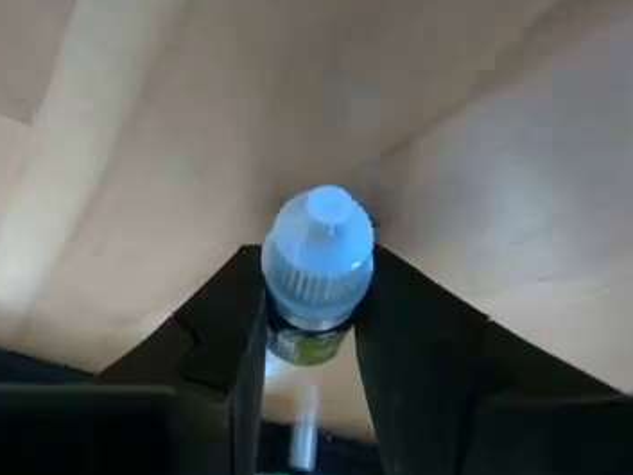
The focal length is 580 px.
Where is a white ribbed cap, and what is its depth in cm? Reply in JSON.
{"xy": [318, 242], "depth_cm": 8.4}
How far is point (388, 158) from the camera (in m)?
0.084
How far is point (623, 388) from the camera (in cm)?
15.6
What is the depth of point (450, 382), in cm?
6.2
